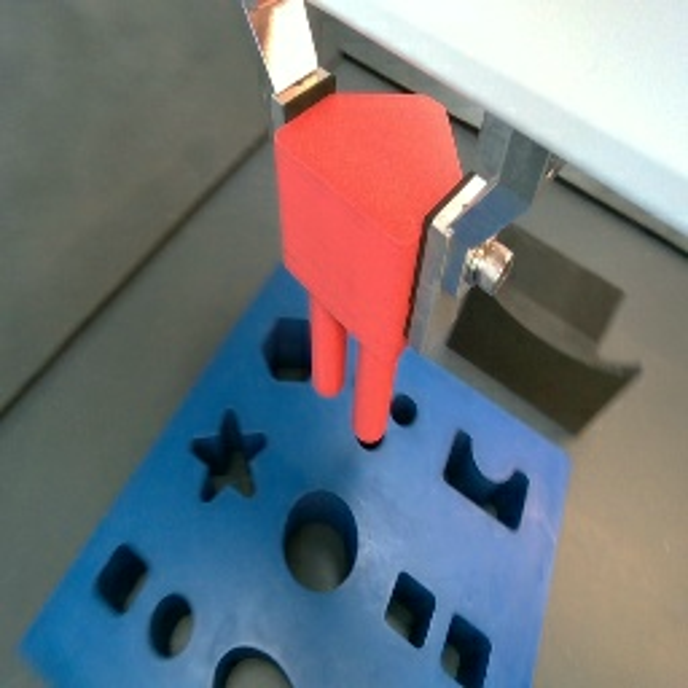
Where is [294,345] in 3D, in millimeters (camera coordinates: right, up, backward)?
(-31, 1, -314)

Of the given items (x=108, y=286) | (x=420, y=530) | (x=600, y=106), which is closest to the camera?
(x=600, y=106)

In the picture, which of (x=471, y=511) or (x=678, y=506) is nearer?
(x=471, y=511)

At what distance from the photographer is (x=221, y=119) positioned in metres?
0.412

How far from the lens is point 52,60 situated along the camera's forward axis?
0.301m

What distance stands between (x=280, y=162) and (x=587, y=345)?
1.100 ft

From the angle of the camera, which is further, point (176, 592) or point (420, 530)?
point (420, 530)

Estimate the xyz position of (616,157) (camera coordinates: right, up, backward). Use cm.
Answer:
(4.3, 2.2, -6.3)

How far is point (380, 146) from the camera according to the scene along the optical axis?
0.435 feet

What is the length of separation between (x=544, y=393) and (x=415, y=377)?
11.9cm

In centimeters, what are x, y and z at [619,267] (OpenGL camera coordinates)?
(28.6, 6.0, -42.1)

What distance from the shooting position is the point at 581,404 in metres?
0.315

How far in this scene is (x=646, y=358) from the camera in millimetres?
374

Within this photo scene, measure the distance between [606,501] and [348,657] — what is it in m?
0.224

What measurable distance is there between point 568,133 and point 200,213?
37.8cm

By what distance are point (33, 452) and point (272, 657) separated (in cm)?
20.5

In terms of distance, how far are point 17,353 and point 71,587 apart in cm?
15.4

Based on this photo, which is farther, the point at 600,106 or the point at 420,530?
the point at 420,530

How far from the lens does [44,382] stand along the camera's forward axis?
312 mm

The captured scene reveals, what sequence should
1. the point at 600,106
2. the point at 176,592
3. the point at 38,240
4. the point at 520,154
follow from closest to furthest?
the point at 600,106 < the point at 520,154 < the point at 176,592 < the point at 38,240

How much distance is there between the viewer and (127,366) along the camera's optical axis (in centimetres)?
32.4

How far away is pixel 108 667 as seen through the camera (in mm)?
200

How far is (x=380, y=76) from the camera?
1.728 feet
